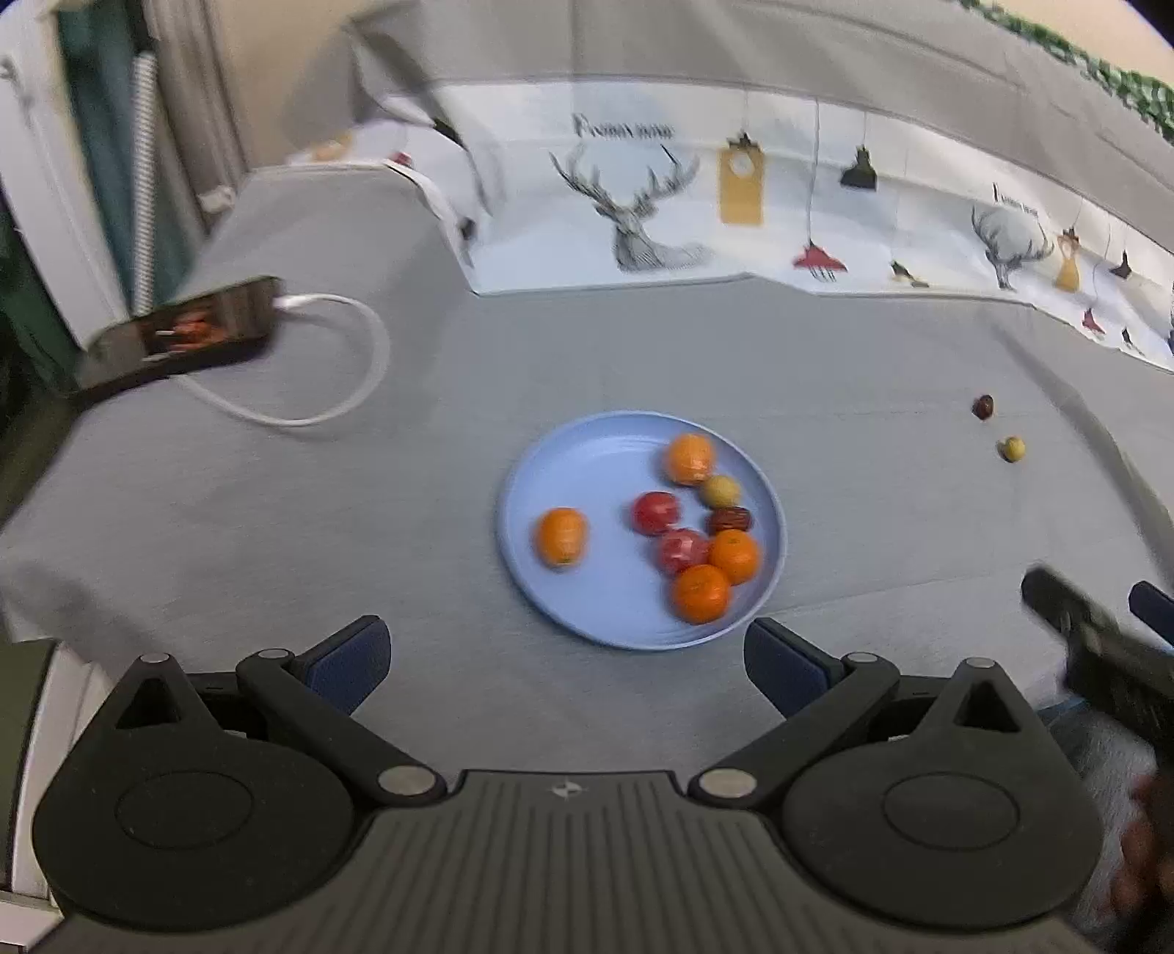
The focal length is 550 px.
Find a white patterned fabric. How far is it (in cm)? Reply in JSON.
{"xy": [734, 243], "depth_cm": 61.8}
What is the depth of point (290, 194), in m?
0.399
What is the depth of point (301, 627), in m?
0.239
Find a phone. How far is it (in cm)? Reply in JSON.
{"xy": [184, 338], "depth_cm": 26.2}
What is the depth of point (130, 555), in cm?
19.9
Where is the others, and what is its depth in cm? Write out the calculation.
Position in the image: (703, 591)
Endpoints: (670, 599), (730, 590)
Size in the image = sqrt((730 - 670)**2 + (599 - 590)**2) = 61 px
Actual size ~ 3.8 cm
Distance from the camera = focal length * actual size / size in the image = 550 * 3.8 / 61 = 34.3 cm
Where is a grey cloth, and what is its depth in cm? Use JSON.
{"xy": [221, 529], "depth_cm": 23.1}
